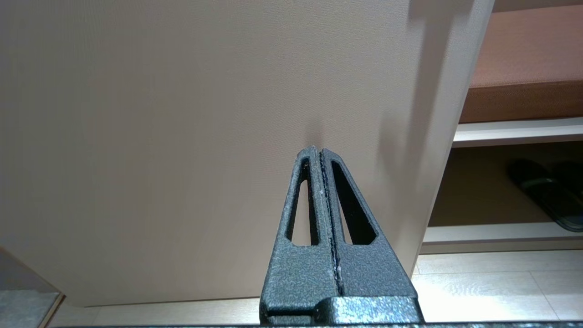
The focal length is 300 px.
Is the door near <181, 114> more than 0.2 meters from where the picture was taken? yes
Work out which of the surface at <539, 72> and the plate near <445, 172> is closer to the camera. I don't see a plate.
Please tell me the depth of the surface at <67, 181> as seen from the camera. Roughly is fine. Around 0.55 meters.
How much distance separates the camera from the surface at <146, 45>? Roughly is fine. It's about 0.39 meters away.
